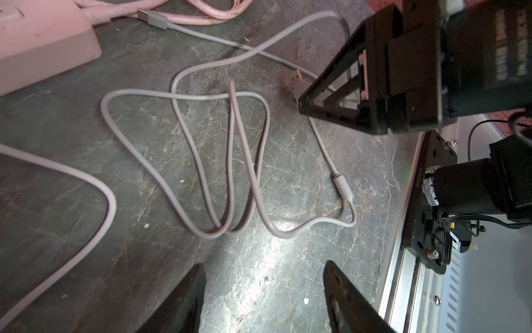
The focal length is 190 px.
Question: Camera view: the pink power strip left or right of the gripper?
Answer: left

Question: Compute the distance along the gripper's forward axis from the finger tips to the pink power strip. I need it in mm. Roughly is fine. Number only.
Answer: 77

